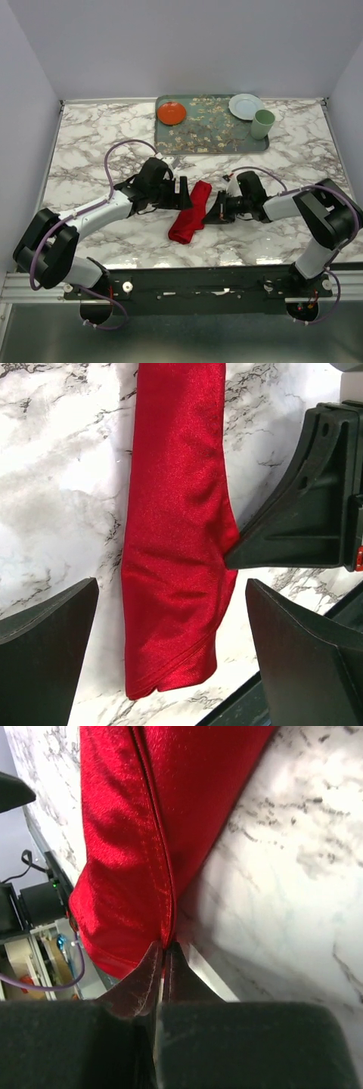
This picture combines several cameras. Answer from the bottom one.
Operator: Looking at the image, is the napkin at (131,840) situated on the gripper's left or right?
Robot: Left.
